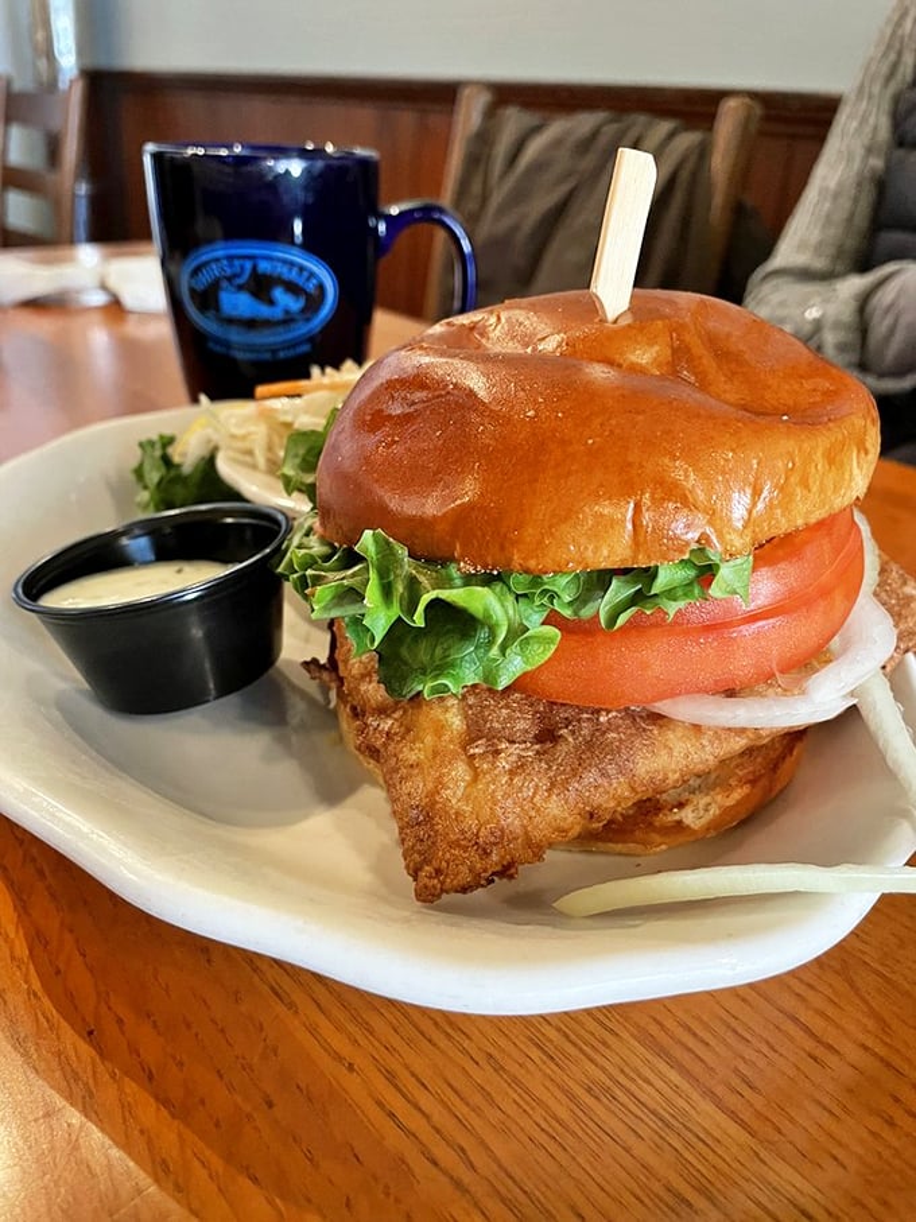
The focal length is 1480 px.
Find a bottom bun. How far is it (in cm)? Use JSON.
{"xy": [702, 800], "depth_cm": 31.8}
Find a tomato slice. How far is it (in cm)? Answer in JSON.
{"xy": [713, 628], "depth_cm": 30.8}
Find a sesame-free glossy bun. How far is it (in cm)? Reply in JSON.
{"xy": [597, 435], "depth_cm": 28.5}
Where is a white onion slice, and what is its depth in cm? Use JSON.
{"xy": [815, 693], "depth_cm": 31.2}
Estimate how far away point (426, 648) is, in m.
0.299
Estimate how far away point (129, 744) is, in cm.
35.2
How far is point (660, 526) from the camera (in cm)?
28.2
